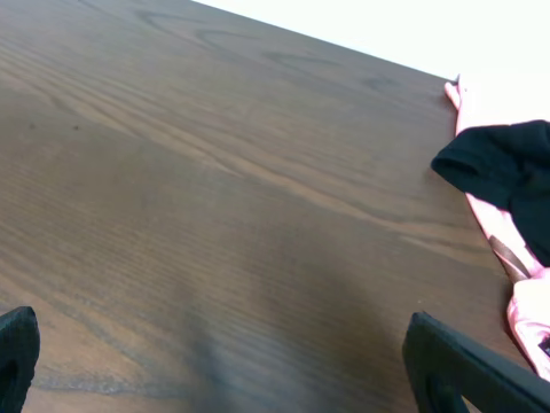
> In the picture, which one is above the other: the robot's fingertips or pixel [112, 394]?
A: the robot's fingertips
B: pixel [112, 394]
A: the robot's fingertips
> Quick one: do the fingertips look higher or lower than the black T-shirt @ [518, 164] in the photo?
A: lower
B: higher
A: lower
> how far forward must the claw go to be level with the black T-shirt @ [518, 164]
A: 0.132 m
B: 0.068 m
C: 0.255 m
C: 0.255 m
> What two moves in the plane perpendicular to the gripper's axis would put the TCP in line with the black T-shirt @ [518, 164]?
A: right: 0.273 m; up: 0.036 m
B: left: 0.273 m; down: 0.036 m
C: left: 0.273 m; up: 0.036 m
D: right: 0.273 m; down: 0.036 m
D: right: 0.273 m; down: 0.036 m
